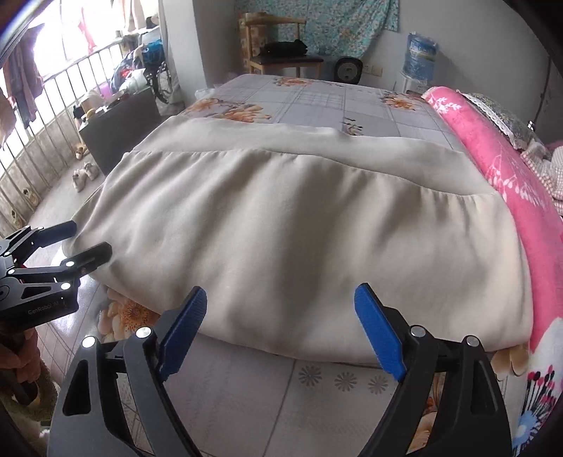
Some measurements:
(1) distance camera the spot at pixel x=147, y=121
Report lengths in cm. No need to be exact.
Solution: About 111 centimetres from the camera.
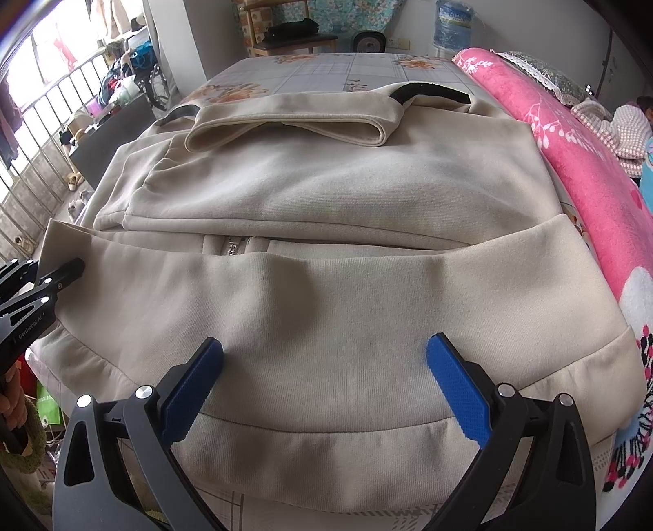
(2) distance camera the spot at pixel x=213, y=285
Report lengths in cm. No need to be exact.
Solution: About 13 centimetres from the camera.
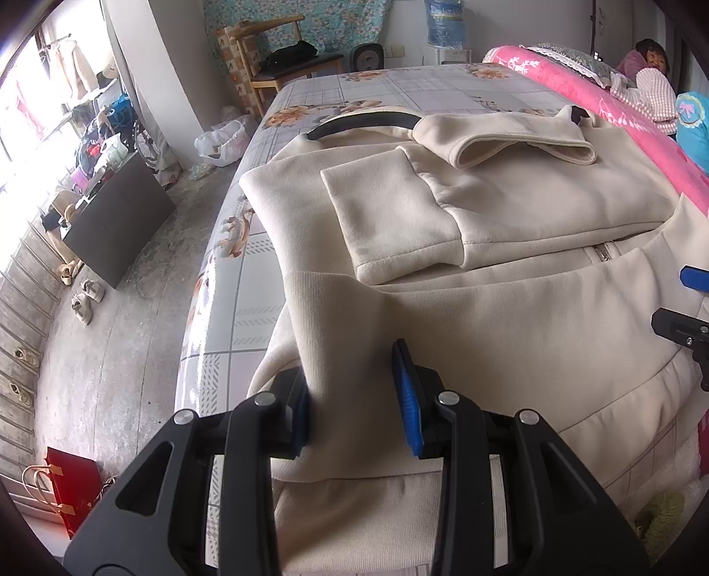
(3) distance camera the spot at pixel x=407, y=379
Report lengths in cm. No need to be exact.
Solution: About 9 centimetres from the camera.
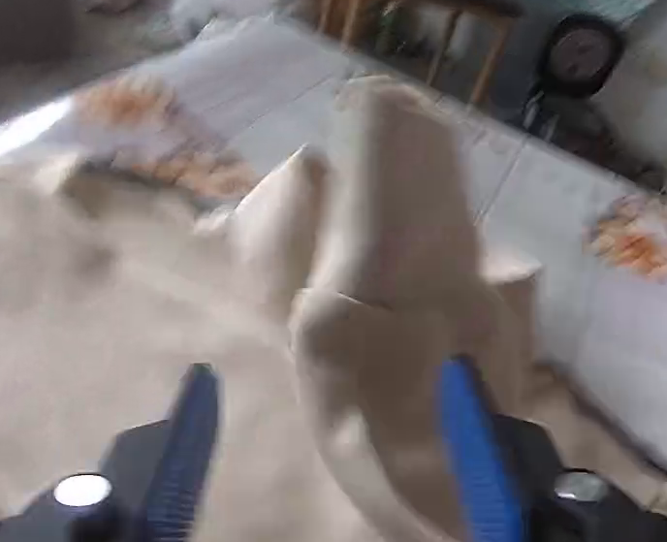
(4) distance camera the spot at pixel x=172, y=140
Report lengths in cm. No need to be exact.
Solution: About 42 centimetres from the camera.
